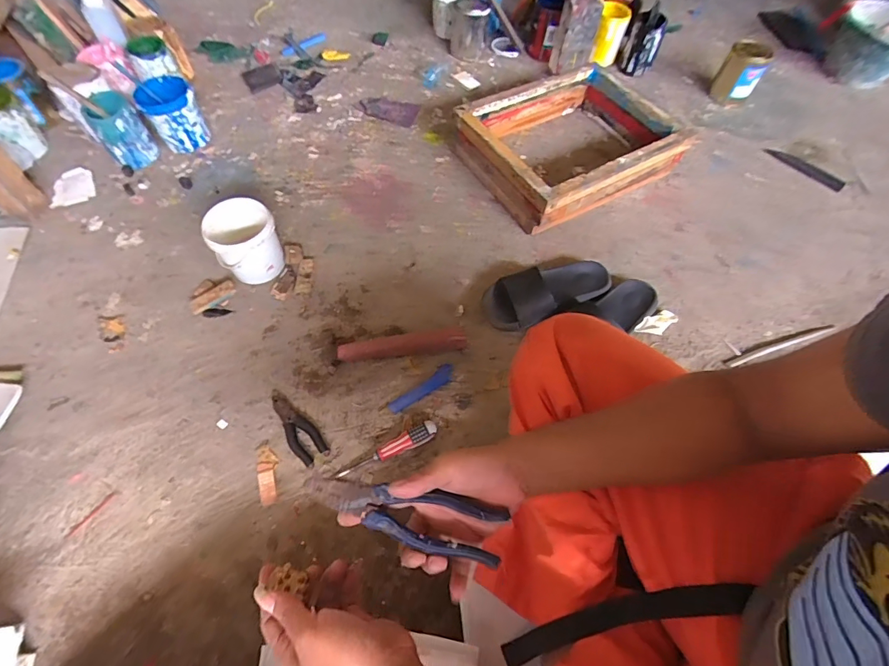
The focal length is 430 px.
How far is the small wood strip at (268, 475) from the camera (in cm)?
69.8
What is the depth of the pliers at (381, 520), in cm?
40.9
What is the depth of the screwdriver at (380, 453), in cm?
71.2
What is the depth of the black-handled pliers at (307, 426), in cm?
73.5
